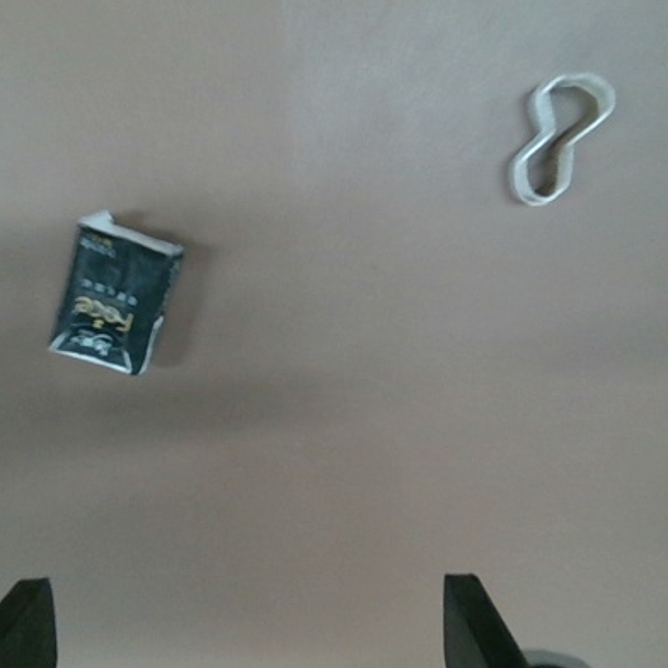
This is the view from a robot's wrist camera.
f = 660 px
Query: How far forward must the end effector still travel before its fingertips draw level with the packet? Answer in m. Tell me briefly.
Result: About 0.199 metres, forward only.
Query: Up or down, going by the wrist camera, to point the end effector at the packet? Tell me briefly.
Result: Should be up.
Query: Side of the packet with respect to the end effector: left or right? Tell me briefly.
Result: Looks like left.
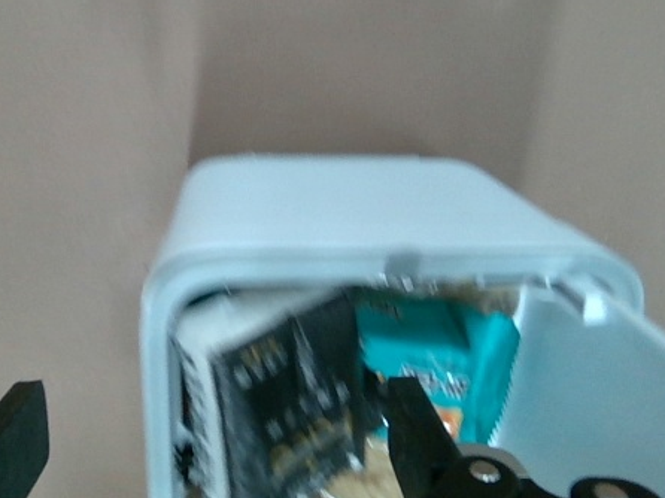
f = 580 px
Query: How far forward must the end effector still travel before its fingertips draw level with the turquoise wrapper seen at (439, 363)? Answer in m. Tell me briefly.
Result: About 0.022 metres, forward only.
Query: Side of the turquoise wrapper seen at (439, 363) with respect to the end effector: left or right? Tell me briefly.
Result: Looks like right.
